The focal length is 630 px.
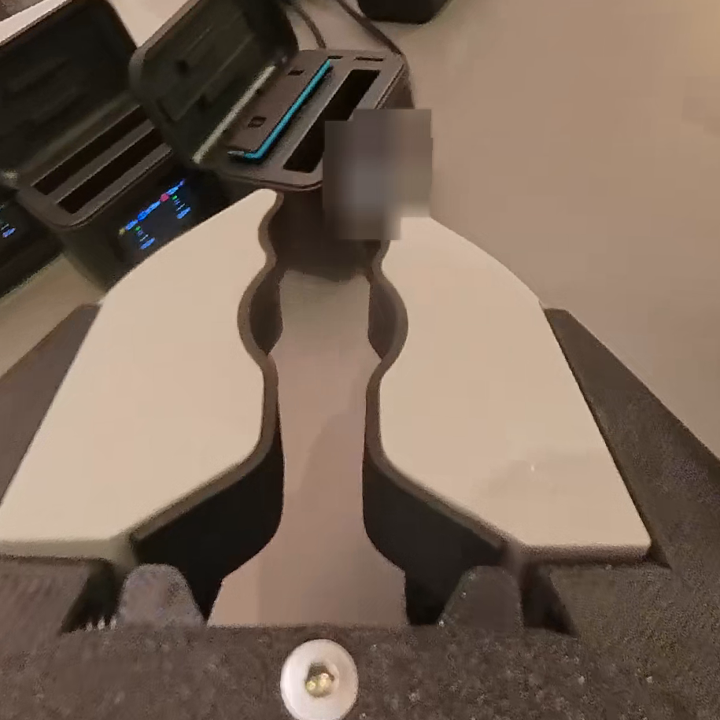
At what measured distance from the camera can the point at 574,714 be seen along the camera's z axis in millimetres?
55

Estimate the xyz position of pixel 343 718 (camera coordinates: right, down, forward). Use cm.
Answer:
(-0.2, 2.6, 5.4)

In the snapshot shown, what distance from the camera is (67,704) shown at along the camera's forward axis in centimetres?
5.2

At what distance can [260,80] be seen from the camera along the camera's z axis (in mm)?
227

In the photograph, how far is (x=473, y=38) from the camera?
29.4cm

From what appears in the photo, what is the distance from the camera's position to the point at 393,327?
0.096m

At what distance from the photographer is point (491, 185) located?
0.241 m

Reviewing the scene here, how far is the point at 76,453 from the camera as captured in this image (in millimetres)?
73

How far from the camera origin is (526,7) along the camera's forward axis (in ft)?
0.981

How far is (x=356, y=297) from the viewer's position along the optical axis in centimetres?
22.6
